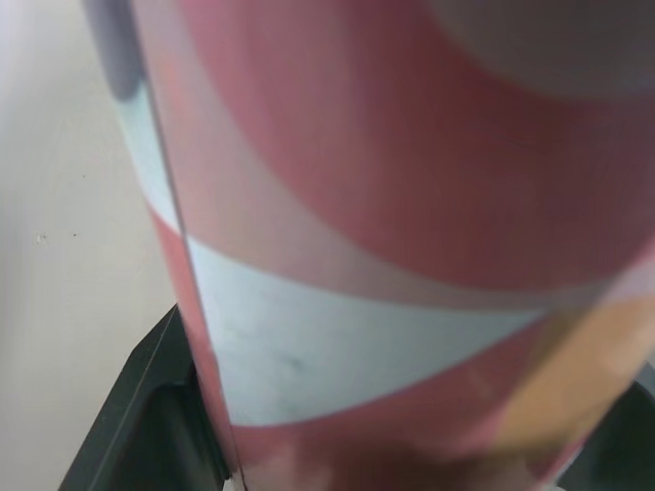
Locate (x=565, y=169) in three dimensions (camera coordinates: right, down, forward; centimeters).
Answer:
(2.7, -0.9, 4.7)

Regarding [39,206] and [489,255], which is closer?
[489,255]

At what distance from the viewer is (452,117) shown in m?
0.04

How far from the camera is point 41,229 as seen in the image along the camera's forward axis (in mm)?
132

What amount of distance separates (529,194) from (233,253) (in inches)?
1.47

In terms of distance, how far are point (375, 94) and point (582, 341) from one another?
45 millimetres

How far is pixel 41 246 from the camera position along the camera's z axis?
0.13 m

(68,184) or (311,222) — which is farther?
(68,184)

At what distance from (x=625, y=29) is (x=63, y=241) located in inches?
5.90

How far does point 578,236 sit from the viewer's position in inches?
1.98

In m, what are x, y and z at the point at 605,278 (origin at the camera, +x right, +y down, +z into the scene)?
(0.037, 0.005, 0.053)

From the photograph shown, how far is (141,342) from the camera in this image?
0.222ft

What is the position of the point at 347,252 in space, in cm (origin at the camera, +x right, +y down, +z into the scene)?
(0.2, 0.1, 4.9)

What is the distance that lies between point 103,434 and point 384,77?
0.196 ft

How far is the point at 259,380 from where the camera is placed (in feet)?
0.20

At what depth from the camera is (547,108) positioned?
4.5 centimetres

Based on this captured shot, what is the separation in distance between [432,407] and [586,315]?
0.03 meters

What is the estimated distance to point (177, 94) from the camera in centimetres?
4.9

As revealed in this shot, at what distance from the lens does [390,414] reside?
0.06 meters

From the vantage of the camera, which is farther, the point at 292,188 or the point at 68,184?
the point at 68,184

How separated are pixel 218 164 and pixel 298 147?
11mm
